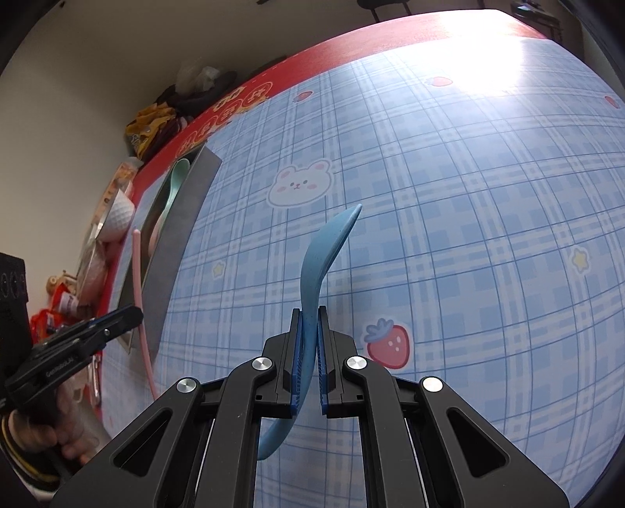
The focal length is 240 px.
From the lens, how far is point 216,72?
78.0 centimetres

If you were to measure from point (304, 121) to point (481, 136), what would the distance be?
18.9 cm

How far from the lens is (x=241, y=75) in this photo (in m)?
0.956

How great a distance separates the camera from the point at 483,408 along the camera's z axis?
3.16 inches

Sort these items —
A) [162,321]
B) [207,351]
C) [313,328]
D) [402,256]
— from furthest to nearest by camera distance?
[162,321], [207,351], [402,256], [313,328]

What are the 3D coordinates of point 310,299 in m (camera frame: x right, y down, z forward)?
(0.001, 0.019, 0.110)

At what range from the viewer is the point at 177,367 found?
203mm

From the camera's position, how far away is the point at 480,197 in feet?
0.396

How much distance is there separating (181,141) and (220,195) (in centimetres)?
41.0

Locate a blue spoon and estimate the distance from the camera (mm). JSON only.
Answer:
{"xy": [324, 250], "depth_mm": 109}

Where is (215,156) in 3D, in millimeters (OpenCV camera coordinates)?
(-128, -142, 295)

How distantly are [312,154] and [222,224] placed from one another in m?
0.117

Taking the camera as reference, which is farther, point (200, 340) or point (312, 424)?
point (200, 340)

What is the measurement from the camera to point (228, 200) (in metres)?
0.256

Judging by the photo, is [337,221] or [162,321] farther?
[162,321]

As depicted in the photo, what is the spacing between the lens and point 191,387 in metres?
0.062

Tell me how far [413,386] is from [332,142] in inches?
8.11

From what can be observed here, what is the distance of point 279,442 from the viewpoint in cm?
10.3
